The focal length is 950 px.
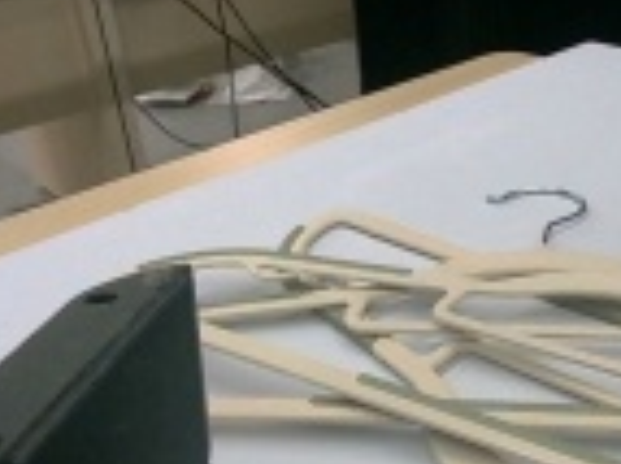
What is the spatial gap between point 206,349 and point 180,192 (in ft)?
0.51

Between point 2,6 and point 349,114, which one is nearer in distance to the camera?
point 349,114

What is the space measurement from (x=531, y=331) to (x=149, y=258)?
0.20 metres

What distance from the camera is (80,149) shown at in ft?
6.09

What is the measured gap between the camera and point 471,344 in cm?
37.2

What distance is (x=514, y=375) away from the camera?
0.35 meters

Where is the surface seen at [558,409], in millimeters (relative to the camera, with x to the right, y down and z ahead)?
(87, 63, 323)

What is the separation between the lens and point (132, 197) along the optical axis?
0.59 metres

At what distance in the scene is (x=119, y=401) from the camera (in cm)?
8.4

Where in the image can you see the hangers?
(562, 362)

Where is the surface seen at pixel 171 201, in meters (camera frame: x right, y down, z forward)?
(-0.072, -0.016, 0.533)

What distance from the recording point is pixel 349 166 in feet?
1.79

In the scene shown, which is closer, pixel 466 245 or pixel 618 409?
pixel 618 409

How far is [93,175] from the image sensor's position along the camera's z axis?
1859 millimetres

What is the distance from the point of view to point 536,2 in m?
1.37

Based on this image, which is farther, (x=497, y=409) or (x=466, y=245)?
(x=466, y=245)

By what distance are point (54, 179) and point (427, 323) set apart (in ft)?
5.76

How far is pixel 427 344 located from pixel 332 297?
5.6 centimetres
